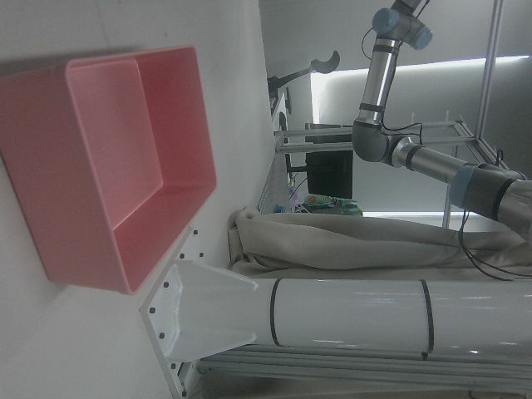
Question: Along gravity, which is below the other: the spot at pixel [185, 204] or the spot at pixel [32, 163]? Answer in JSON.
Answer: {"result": "spot at pixel [32, 163]"}

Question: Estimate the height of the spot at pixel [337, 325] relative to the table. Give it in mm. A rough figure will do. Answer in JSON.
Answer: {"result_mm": 306}

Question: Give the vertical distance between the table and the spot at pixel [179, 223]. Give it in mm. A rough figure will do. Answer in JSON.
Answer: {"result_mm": 91}

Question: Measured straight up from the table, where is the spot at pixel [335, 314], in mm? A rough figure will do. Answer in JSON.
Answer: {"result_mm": 303}

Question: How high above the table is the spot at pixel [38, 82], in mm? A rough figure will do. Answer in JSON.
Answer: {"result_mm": 75}

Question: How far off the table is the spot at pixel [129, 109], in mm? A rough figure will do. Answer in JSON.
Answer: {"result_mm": 0}

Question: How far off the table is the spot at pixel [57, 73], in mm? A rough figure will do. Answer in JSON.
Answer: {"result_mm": 95}

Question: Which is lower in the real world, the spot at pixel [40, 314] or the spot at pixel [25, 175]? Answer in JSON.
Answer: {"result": "spot at pixel [40, 314]"}

